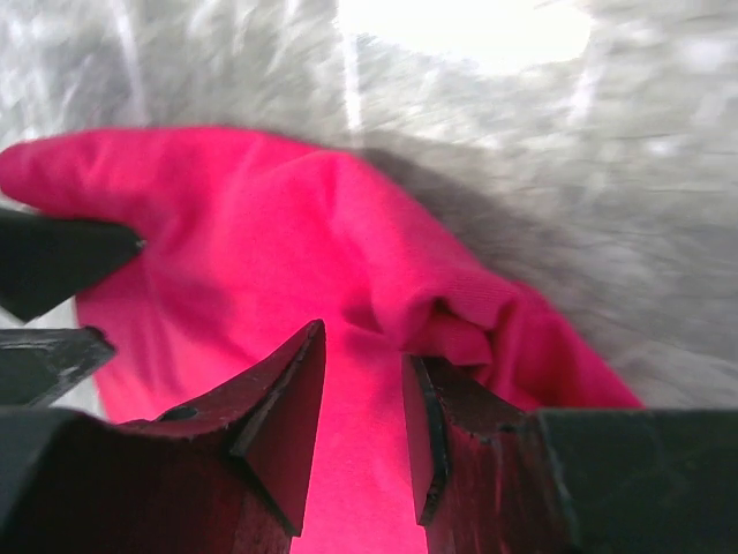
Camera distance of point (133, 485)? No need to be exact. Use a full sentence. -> From the lens, point (133, 485) is about 44 mm away.
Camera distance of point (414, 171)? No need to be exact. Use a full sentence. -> Point (414, 171) sits 133 mm from the camera.
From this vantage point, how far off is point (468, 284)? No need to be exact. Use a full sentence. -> The estimated depth of point (468, 284) from the camera is 111 mm.
